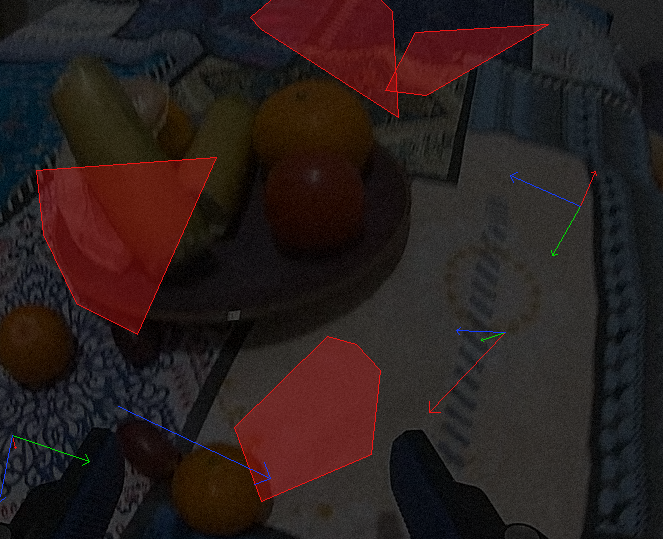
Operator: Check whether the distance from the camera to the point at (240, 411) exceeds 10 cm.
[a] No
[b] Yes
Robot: b
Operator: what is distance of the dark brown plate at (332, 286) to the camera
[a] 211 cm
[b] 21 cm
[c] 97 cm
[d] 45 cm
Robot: b
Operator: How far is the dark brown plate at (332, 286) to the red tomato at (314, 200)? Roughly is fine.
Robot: 4 cm.
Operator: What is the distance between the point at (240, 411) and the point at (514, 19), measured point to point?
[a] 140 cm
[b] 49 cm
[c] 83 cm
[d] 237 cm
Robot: b
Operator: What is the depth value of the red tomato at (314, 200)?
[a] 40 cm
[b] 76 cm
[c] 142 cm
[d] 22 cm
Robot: d
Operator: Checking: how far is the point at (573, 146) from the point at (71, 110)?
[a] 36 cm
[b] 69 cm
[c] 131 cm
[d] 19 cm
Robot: a
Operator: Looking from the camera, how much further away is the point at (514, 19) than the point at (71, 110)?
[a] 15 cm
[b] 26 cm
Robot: b
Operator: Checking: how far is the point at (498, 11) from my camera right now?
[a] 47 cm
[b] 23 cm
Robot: a
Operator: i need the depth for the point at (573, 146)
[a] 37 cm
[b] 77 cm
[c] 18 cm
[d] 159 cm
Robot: a
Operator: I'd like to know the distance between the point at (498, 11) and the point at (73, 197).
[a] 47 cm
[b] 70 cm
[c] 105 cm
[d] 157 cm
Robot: a
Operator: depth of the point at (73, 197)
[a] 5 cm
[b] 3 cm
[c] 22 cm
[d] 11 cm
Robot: c
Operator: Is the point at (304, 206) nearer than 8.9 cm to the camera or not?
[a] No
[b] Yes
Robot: a
